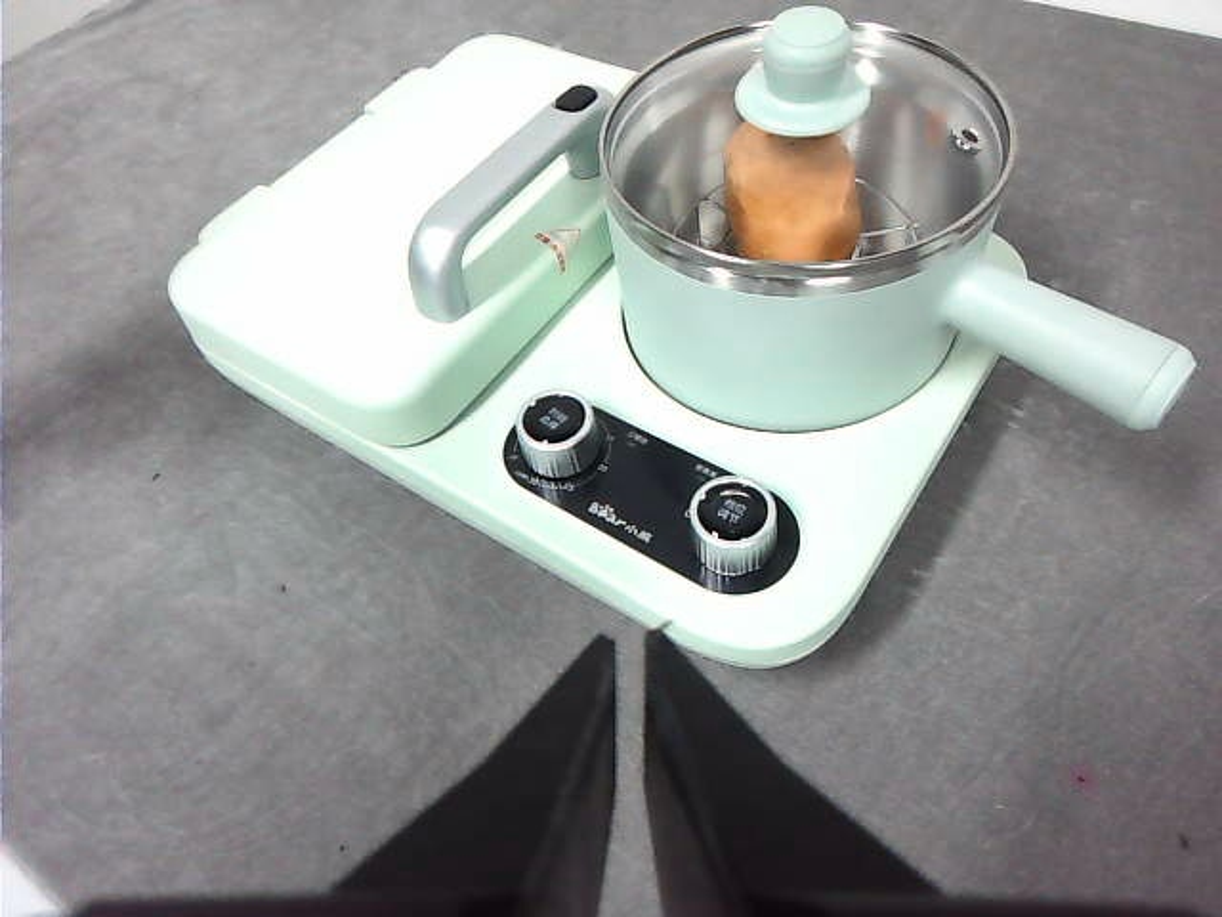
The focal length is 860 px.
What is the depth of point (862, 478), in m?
0.349
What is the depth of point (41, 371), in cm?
51.5
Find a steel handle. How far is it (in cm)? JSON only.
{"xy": [487, 199], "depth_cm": 36.3}
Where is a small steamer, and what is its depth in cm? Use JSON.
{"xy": [802, 325], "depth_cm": 31.1}
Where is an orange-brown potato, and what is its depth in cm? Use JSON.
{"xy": [791, 191], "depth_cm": 33.1}
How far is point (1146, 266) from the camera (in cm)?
47.2
